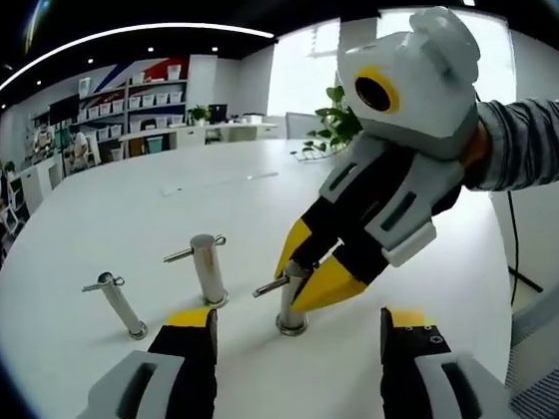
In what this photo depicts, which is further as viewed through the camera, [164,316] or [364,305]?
[364,305]

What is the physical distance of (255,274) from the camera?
210 mm

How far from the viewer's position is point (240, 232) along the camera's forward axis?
283 millimetres

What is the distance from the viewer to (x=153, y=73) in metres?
3.686

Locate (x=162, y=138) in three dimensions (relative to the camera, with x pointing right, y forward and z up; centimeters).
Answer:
(-257.1, 392.4, 156.5)

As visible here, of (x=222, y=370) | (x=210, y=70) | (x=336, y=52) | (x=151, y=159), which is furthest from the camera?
(x=210, y=70)

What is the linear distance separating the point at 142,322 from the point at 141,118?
17.163ft

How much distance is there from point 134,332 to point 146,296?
48 millimetres

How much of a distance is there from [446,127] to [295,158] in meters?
0.722

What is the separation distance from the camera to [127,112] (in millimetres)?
3457

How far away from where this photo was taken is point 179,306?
161 millimetres

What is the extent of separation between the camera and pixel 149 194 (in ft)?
1.292

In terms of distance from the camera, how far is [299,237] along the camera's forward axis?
0.457ft

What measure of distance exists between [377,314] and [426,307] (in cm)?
6.1

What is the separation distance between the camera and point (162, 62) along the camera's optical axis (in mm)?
3712

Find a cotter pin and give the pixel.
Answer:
(272, 288)

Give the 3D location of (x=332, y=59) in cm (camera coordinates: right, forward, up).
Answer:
(80.9, 271.7, 244.8)

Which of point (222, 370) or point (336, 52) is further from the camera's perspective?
point (336, 52)
